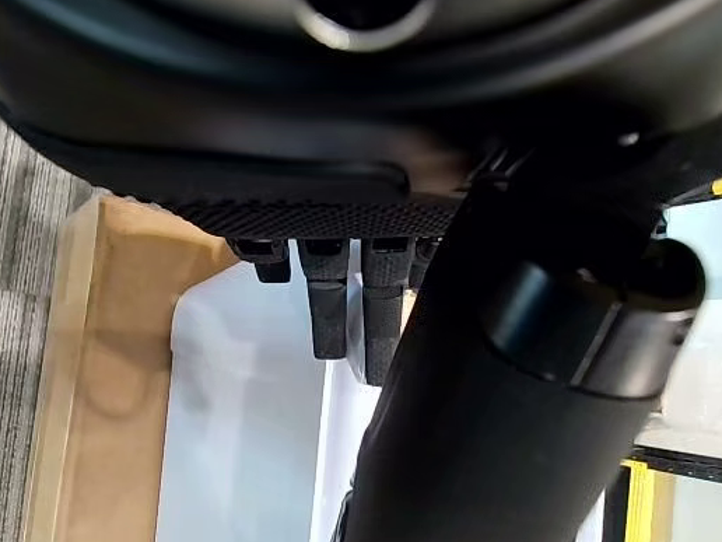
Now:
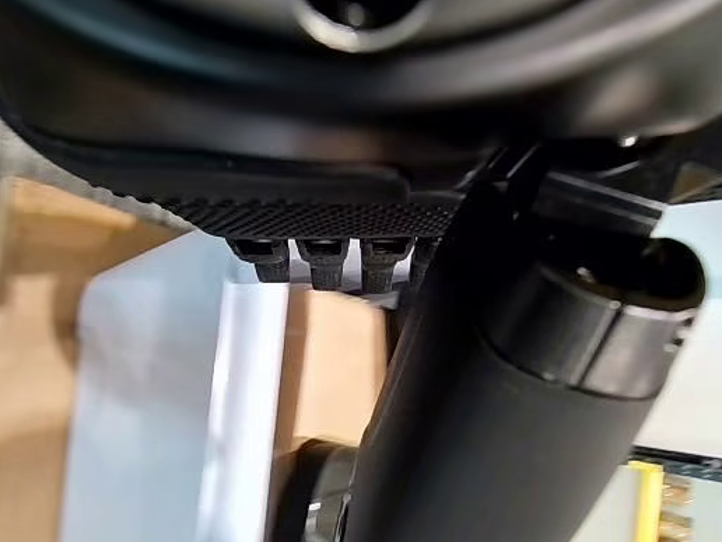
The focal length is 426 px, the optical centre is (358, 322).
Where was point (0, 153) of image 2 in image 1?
hidden
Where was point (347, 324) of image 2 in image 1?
hidden
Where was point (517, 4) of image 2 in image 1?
on the gripper
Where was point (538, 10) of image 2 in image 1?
on the gripper
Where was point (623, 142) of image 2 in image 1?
on the gripper
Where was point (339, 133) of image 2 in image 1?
on the gripper
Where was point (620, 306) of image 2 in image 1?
on the gripper
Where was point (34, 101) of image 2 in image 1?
on the gripper
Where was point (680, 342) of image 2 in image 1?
on the gripper
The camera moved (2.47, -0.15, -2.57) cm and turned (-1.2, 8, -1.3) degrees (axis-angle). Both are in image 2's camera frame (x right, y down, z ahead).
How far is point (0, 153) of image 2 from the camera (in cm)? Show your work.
In image 1: hidden, so can't triangulate
Depth ≈ 52.4 cm
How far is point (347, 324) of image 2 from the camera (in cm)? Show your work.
In image 1: hidden, so can't triangulate
Depth ≈ 42.4 cm
